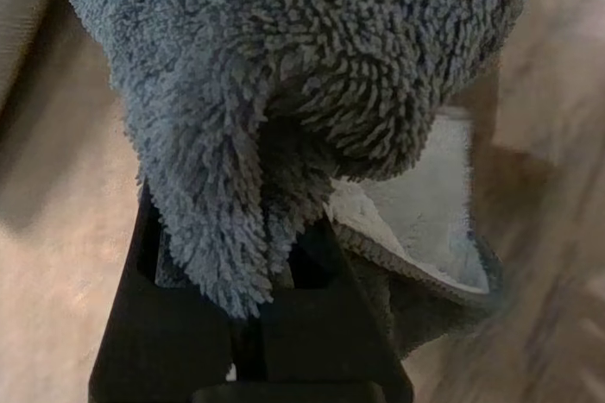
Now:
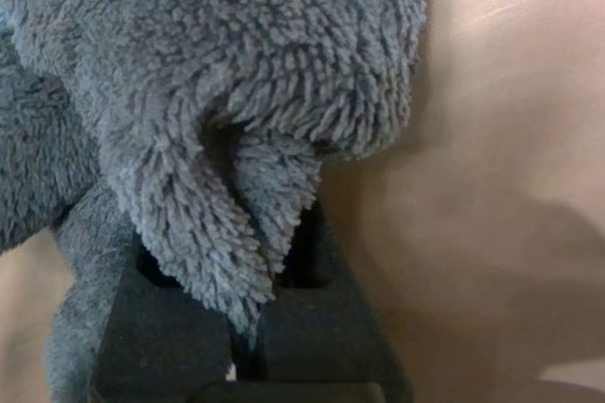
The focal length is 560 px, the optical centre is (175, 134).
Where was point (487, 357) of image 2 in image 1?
out of view
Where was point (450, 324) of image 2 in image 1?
out of view
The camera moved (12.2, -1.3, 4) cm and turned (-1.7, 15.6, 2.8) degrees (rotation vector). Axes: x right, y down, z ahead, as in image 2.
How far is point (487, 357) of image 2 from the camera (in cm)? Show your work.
In image 1: out of view, so can't triangulate
Depth ≈ 11.9 cm
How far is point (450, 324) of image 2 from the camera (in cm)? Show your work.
In image 1: out of view, so can't triangulate
Depth ≈ 12.1 cm
